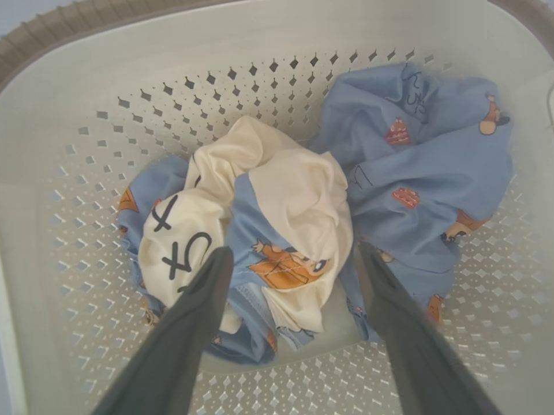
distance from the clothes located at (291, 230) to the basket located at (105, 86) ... 12 centimetres
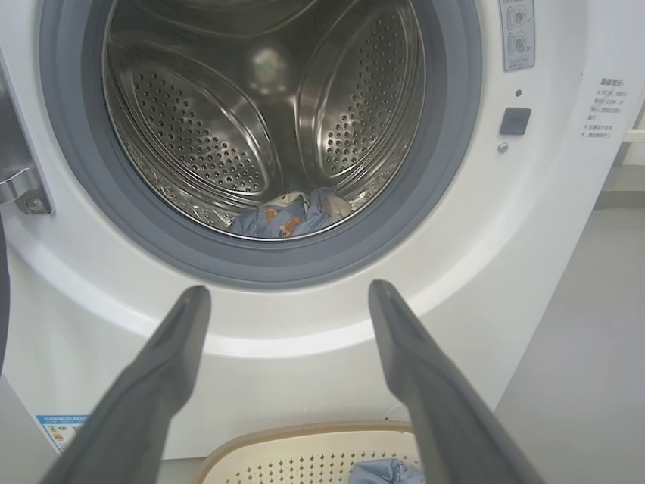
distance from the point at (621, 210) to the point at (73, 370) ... 164 centimetres
